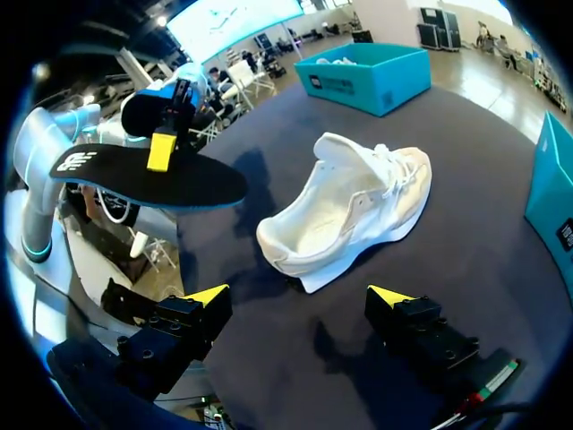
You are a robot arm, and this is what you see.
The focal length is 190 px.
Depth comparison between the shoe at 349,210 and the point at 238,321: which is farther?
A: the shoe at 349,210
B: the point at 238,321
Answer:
B
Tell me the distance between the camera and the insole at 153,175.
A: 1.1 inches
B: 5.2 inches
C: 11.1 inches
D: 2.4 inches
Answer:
B
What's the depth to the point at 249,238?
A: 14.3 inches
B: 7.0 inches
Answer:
A
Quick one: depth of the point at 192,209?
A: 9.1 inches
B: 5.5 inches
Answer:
B
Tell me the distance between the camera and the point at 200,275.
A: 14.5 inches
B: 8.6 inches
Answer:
A
